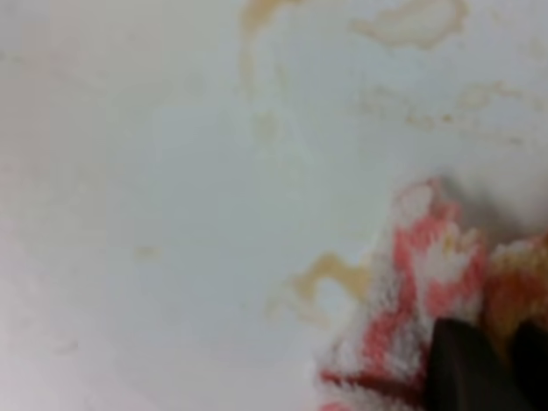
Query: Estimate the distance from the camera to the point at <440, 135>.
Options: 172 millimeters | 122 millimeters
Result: 122 millimeters
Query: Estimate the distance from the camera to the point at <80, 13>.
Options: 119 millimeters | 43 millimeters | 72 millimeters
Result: 119 millimeters
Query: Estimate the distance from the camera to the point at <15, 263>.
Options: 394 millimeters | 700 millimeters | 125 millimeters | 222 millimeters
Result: 125 millimeters
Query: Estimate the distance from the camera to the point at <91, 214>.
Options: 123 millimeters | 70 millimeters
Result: 123 millimeters
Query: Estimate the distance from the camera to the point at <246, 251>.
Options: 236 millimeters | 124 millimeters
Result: 124 millimeters
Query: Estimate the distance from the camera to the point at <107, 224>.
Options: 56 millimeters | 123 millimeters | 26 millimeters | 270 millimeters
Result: 123 millimeters
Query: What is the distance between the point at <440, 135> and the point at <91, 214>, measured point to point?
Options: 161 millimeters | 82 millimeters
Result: 82 millimeters
